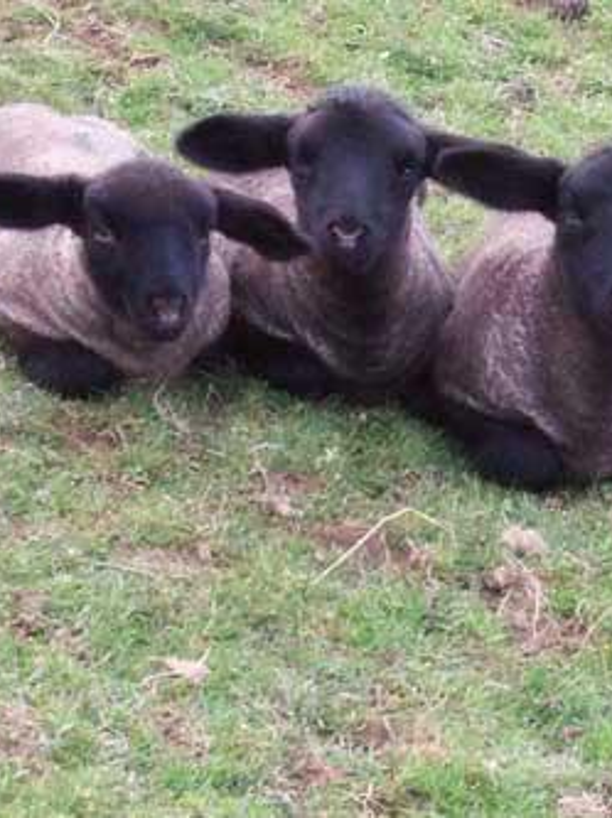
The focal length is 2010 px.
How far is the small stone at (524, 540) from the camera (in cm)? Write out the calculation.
Endpoints: (500, 537), (547, 547)
Real size ≈ 18.3 cm
Apparent size = √((547 - 500)² + (547 - 537)²) = 48 px
Distance from the camera = focal length · real size / apparent size = 2010 · 18.3 / 48 = 766.3 cm
